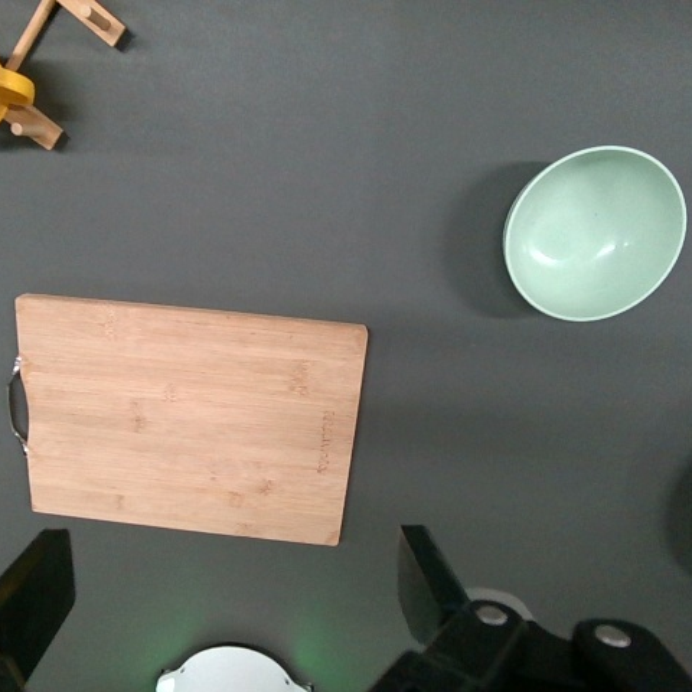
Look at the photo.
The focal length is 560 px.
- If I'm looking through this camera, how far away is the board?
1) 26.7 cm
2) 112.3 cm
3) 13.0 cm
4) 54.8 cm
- 4
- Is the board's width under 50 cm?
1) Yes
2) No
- 1
